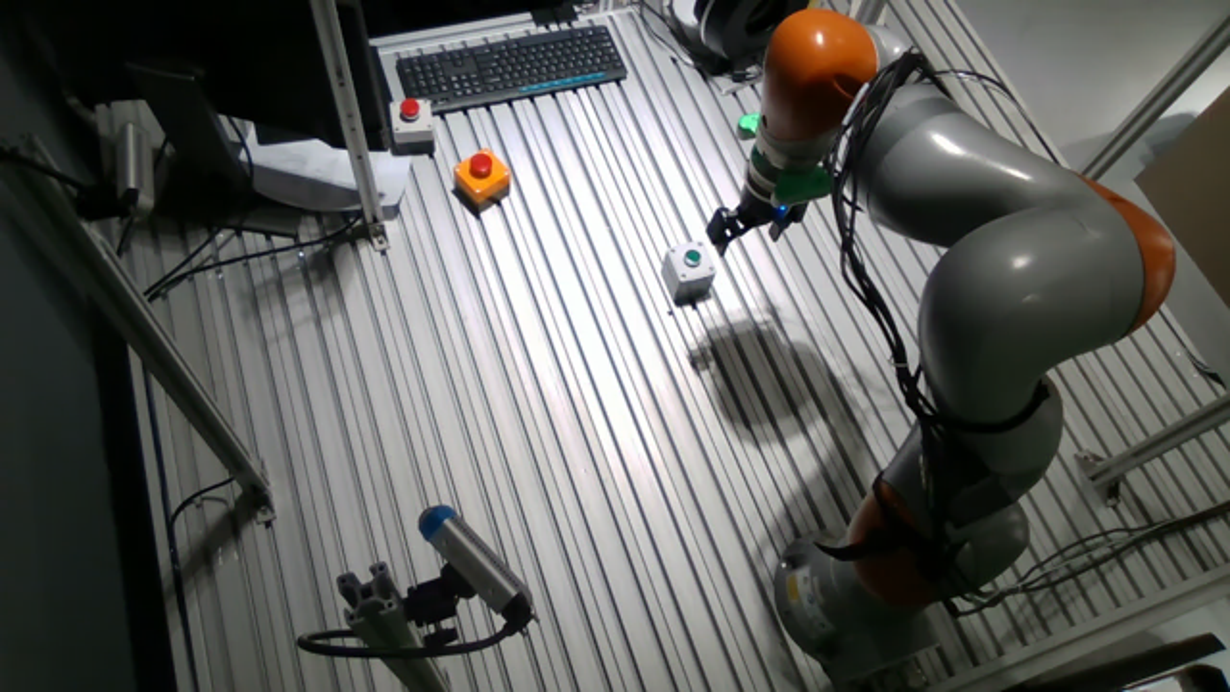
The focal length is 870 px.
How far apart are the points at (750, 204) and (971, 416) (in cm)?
51.1
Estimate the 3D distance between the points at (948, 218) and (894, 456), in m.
0.27
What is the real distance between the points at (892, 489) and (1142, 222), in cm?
35.9
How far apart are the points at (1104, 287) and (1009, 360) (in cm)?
9.0
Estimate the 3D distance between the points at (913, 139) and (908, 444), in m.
0.32
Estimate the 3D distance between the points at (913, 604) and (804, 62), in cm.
60.4
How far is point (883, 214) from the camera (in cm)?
86.7
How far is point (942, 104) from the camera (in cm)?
85.0
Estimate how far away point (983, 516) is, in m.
0.88
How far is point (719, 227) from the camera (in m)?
1.25
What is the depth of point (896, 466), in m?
0.94
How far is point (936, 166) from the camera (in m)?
0.82
